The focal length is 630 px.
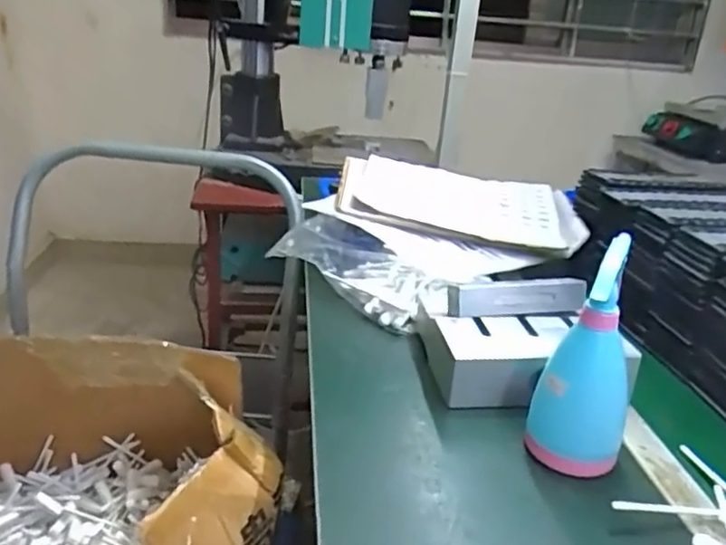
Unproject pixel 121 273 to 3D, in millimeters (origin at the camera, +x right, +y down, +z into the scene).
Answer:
(-903, 5, 2369)

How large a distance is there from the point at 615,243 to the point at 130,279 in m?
2.119

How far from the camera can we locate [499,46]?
2.251 meters

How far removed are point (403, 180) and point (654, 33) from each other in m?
1.653

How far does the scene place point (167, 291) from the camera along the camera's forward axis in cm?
232.7

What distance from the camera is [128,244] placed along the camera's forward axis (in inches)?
93.98

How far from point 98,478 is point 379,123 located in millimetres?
1067

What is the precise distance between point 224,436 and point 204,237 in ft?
3.036

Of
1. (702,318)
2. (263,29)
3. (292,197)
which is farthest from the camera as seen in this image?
(263,29)

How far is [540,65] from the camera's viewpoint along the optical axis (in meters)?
2.301

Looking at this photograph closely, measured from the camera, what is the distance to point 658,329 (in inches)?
30.02

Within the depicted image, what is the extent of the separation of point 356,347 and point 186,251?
1.689m

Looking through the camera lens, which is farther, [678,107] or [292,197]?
[678,107]

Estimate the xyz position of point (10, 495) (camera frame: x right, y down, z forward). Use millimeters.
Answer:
(-464, 294, 833)

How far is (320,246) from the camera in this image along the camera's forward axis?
89.2cm

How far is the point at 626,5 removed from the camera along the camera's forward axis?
88.49 inches

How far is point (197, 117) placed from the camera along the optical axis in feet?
7.388

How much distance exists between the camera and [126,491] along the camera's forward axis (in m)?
0.820

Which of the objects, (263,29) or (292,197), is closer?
(292,197)

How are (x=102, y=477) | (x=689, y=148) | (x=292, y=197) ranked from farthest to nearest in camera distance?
1. (x=689, y=148)
2. (x=292, y=197)
3. (x=102, y=477)

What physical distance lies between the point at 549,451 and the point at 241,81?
4.035 feet

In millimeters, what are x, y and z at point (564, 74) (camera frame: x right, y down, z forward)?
(730, -717, 2294)
